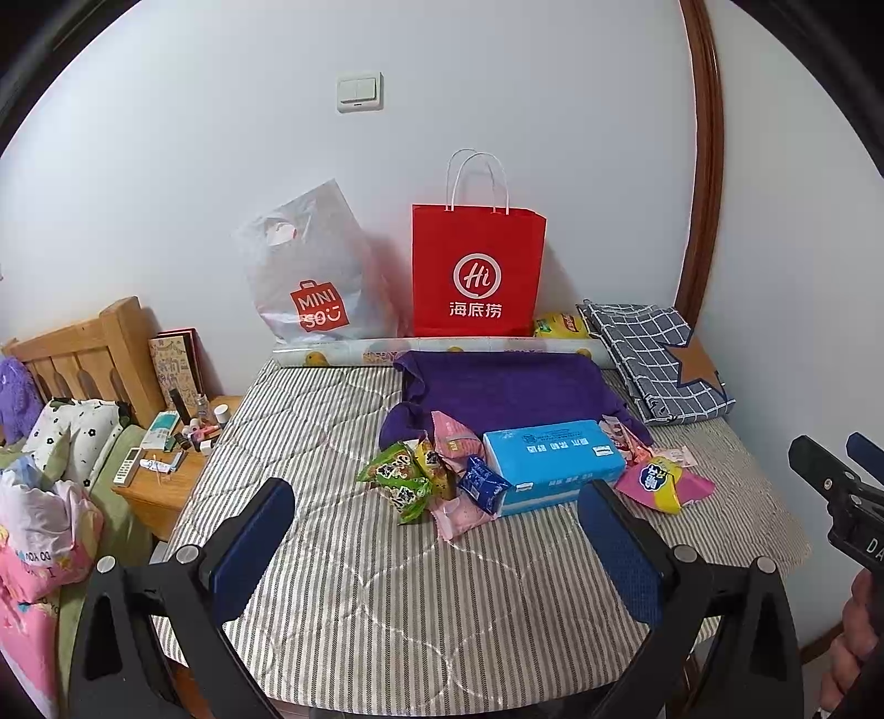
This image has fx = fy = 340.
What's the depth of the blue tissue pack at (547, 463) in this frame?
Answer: 13.5 in.
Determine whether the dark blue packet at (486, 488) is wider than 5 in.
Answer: Nope.
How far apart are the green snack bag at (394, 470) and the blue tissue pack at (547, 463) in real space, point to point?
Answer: 6.3 in.
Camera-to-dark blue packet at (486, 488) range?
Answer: 12.9 in.
